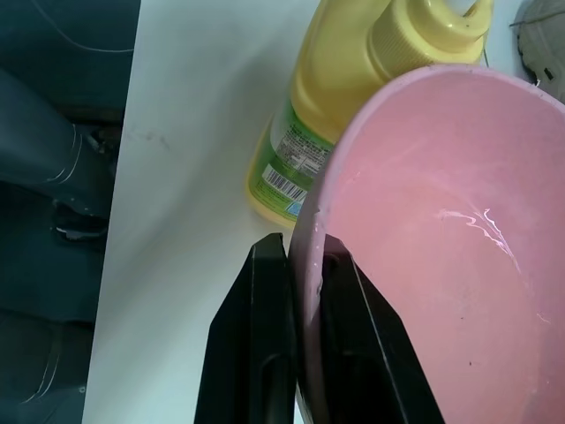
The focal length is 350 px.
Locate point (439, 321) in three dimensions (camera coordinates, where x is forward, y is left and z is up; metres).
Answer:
(0.138, -0.064, -0.044)

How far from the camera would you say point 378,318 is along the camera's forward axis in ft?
0.211

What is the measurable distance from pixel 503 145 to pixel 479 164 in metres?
0.012

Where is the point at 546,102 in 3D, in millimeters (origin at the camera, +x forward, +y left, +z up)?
(110, -85, 35)

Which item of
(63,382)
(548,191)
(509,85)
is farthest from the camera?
(63,382)

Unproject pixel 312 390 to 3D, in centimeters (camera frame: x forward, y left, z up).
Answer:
(6.4, -0.6, -3.3)

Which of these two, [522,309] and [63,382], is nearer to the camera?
[522,309]

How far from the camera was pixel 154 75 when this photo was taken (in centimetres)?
28.9

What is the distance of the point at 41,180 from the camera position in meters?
0.398

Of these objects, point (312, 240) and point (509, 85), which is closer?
point (312, 240)

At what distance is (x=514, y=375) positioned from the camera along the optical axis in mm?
142

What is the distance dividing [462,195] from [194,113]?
0.702 feet

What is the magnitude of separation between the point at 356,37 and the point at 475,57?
0.125 feet

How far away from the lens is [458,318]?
0.141 m

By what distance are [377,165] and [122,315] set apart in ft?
0.634

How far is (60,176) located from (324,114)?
0.383 m

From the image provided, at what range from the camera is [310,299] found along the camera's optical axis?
0.223 ft

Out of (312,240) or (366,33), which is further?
(366,33)

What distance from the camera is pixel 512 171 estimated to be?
139 millimetres

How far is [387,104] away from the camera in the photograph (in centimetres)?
9.4

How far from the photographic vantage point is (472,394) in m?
0.135

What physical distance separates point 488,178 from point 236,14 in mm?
283

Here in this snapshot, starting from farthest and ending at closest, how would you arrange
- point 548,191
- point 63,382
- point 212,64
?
1. point 63,382
2. point 212,64
3. point 548,191
